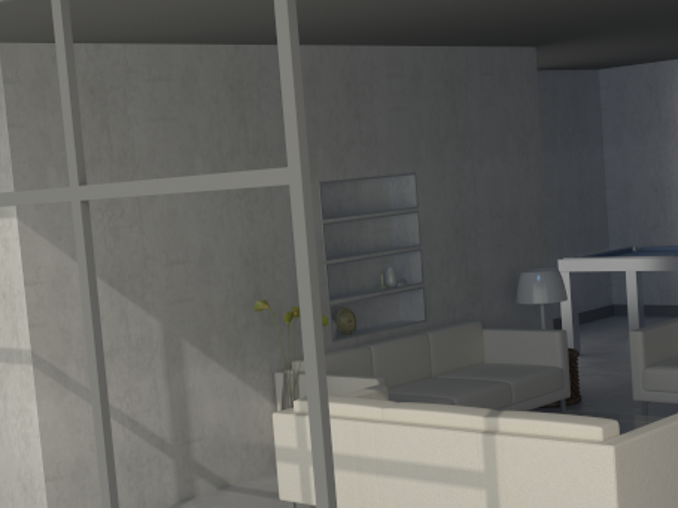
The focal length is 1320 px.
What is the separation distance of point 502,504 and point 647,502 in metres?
0.59

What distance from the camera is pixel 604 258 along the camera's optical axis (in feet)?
36.2

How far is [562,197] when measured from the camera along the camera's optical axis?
13.1 m

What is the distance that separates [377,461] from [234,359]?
1760 millimetres

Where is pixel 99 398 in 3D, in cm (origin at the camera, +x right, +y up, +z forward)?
(-81, -49, 443)

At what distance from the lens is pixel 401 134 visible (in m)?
8.68

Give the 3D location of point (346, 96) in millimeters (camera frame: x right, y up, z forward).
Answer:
(42, 980, 8286)

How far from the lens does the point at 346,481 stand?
614 cm

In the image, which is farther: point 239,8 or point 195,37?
point 195,37

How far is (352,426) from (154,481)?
152cm

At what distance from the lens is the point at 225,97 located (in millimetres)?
7525

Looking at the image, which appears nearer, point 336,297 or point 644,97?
point 336,297

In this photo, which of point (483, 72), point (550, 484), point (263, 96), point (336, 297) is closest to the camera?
point (550, 484)

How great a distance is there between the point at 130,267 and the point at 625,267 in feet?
17.0

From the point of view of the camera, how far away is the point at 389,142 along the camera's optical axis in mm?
8589

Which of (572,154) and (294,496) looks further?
(572,154)

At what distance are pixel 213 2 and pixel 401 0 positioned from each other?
1013 millimetres

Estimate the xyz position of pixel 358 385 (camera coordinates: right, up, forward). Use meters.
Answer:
(0.11, -0.72, 7.30)

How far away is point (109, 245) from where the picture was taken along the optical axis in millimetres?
6887

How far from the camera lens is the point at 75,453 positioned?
6.70 meters

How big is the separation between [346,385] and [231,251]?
3.32 ft

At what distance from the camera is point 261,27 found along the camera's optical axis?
22.4 feet

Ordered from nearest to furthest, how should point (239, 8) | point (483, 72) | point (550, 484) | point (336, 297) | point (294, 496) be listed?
point (550, 484) → point (239, 8) → point (294, 496) → point (336, 297) → point (483, 72)
